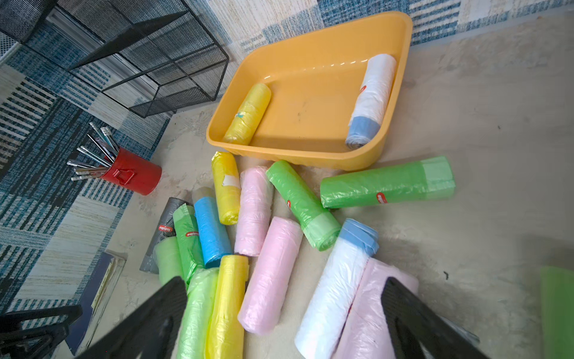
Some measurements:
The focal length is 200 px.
Aligning the TCP with the yellow roll near 240,132 requires a shift to the left.
The vertical component of the pale green roll near 198,312's offset from the gripper axis, in the wrist image, is 20.4 cm down.
The fingertips would come level with the pale green roll near 198,312 after a forward move of 11.6 cm.
In the gripper's forward direction, the gap from the tips to the yellow roll near 240,132 measures 35.1 cm.
In this image, the pale green roll near 198,312 sits on the gripper's left.
